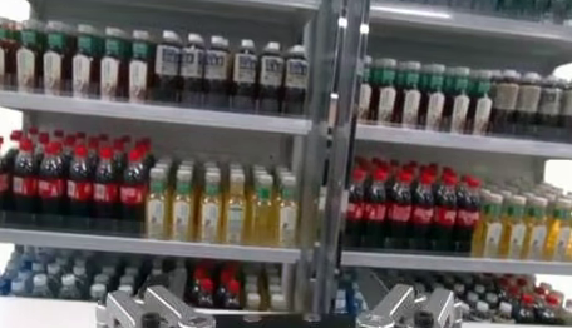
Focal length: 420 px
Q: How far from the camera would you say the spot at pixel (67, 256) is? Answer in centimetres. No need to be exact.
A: around 120 cm
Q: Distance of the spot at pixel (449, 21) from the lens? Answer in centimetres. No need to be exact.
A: around 122 cm
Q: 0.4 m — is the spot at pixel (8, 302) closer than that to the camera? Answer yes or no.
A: no
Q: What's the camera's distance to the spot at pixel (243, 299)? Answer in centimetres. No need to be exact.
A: around 119 cm
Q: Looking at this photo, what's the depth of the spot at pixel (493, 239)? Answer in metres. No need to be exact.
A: around 1.27 m
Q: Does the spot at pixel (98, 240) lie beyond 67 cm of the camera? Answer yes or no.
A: yes
